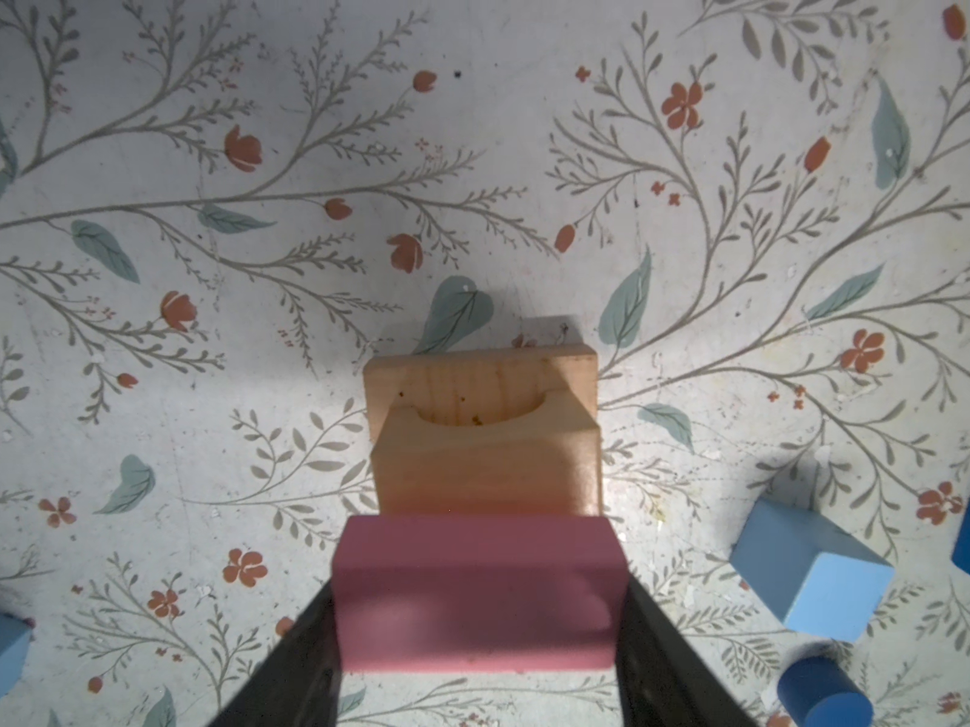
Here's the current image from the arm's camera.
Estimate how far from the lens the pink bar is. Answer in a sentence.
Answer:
Relative to the camera, the pink bar sits at a depth of 8.1 cm.
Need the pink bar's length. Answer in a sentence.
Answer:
The longest measurement of the pink bar is around 5.8 cm.
